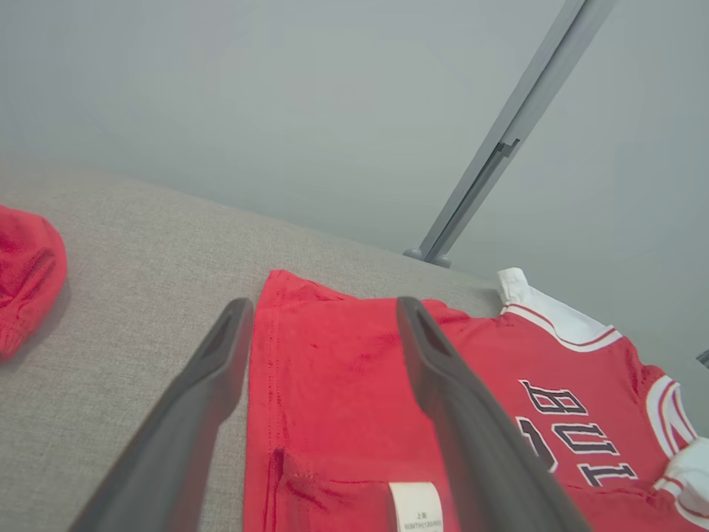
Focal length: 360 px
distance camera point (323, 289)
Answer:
about 29.2 centimeters
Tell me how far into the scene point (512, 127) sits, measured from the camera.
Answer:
about 64.9 centimeters
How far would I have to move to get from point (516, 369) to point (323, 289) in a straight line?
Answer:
about 17.8 centimeters
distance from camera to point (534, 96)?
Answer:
about 62.2 centimeters
